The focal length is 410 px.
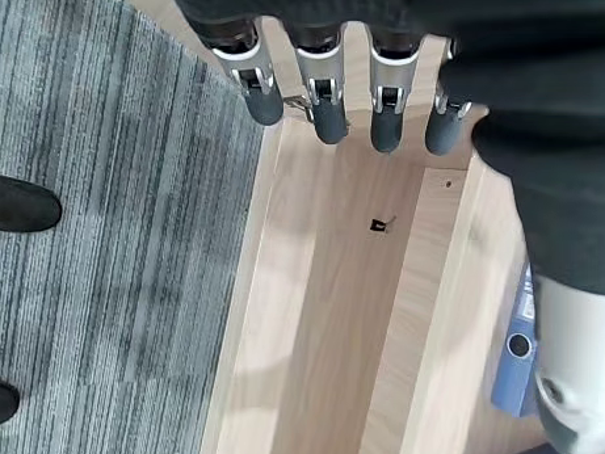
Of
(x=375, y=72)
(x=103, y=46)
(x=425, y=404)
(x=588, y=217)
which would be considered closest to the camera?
(x=588, y=217)

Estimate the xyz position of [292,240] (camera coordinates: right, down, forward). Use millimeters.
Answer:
(-16, 24, 711)

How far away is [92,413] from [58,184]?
346mm

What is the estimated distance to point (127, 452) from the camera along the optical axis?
2.296 ft

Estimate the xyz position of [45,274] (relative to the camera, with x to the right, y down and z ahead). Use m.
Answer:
(-0.340, 0.066, 0.603)

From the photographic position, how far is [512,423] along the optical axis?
0.479 metres

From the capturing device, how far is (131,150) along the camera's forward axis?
2.072 ft

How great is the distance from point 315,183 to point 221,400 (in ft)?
1.338

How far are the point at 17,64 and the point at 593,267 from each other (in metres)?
0.660

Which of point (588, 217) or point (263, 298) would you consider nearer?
point (588, 217)

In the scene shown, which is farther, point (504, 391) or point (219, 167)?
point (219, 167)

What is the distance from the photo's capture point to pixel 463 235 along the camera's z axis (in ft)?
1.227

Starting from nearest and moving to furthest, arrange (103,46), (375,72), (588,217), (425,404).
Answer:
(588,217) < (375,72) < (425,404) < (103,46)

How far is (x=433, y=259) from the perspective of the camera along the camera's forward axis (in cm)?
77.3

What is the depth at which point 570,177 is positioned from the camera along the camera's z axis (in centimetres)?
5.7

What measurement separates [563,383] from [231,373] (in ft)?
2.231

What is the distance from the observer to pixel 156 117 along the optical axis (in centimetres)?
64.1

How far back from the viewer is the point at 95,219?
62.2 centimetres

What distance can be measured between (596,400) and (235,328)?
679 millimetres

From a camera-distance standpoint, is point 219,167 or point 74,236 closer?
point 74,236

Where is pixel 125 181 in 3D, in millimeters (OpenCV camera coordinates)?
(-250, -64, 634)

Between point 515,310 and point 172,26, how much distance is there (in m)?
0.554

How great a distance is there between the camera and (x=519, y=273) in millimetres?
426
